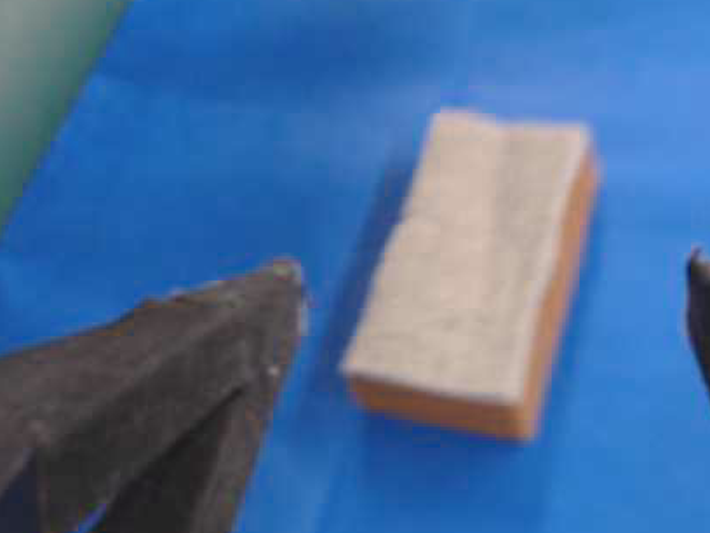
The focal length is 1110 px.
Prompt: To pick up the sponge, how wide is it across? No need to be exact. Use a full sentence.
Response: The sponge has a width of 7 cm.

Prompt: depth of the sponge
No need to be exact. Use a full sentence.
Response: The z-distance from the camera to the sponge is 35 cm.

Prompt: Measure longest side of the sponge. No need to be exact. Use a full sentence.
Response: The maximum extent of the sponge is roughly 11 cm.

